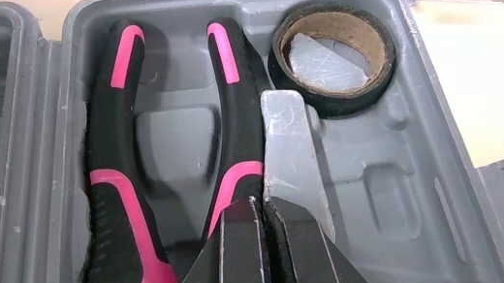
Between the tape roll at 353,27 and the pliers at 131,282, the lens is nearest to the pliers.
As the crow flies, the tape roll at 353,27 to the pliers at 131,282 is 11 cm.
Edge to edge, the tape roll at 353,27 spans 4 cm.
